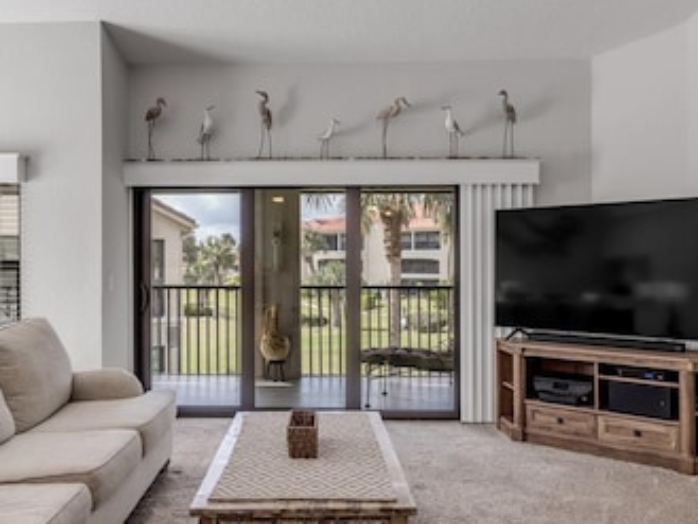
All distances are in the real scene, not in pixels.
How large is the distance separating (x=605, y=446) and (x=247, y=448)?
258 centimetres

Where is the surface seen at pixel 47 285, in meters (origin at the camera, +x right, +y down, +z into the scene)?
(-2.13, 0.16, 4.30)

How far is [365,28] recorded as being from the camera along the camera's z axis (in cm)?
438

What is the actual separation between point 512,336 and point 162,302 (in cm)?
277

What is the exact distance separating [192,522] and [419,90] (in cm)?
355

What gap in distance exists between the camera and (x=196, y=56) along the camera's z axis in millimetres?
4793

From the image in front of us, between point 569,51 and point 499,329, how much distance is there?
220 centimetres

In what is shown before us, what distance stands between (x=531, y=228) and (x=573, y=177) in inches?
29.6

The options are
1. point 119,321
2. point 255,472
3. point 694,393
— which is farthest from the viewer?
point 119,321

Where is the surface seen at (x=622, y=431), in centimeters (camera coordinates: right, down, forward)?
(172, 107, 403)

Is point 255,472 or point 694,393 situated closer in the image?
point 255,472

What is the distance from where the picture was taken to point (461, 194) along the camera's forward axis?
493cm

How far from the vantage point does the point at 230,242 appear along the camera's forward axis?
16.4ft

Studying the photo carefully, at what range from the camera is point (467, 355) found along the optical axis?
4.94m

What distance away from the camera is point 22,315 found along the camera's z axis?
170 inches

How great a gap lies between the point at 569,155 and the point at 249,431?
346 cm

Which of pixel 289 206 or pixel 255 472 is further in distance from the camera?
pixel 289 206

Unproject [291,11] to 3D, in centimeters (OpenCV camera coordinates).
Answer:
(-39, -167, 413)

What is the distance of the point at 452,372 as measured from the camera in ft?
16.6

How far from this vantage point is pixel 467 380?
4921mm

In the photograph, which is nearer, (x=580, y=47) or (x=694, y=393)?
(x=694, y=393)

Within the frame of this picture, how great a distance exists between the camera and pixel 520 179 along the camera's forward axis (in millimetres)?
4823

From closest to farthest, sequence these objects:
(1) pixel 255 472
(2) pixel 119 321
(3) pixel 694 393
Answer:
(1) pixel 255 472 → (3) pixel 694 393 → (2) pixel 119 321
